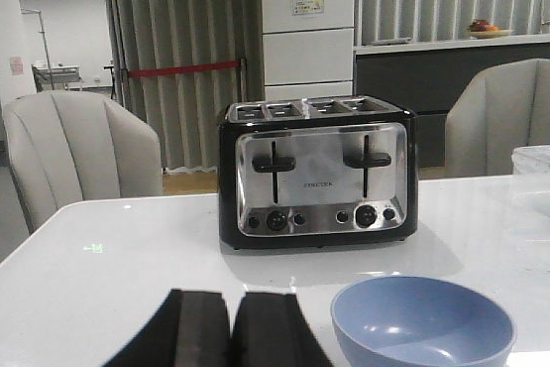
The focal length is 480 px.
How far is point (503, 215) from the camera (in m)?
0.717
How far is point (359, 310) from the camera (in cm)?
43.2
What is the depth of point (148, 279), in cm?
59.4
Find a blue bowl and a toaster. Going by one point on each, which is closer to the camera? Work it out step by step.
Blue bowl: at (427, 339), depth ≈ 42.8 cm
Toaster: at (317, 173), depth ≈ 61.5 cm
Depths: 42.8 < 61.5
Closer: blue bowl
